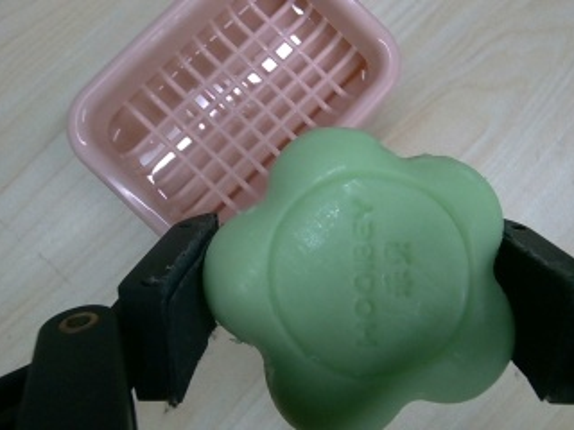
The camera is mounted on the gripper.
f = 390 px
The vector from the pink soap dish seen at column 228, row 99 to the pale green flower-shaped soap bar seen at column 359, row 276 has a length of 127mm.
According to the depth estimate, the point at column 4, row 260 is 179mm from the camera.
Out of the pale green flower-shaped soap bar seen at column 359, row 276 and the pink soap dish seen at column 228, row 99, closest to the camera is the pale green flower-shaped soap bar.
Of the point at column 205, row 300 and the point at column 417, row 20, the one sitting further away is the point at column 417, row 20.
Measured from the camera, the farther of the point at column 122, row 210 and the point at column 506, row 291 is the point at column 122, row 210.
